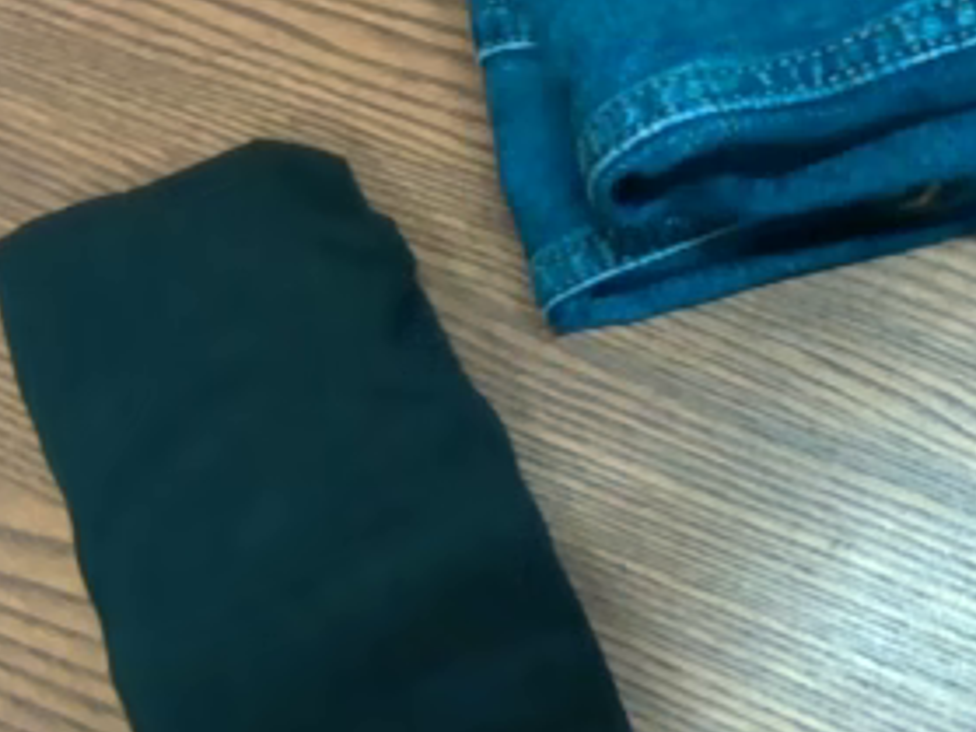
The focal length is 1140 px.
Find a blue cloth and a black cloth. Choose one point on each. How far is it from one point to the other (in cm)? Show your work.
Blue cloth: pixel (862, 29), depth: about 21.9 cm
Black cloth: pixel (351, 642), depth: about 24.0 cm
Gap in the image plane: about 16.0 cm
Depth gap = 24.0 - 21.9 = 2.1 cm
Total distance = sqrt(gap in the image plane^2 + depth gap^2) = sqrt(16.0^2 + 2.1^2) = 16.1 cm
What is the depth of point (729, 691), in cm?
26.4
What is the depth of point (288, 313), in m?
0.253
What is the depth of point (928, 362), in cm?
27.5
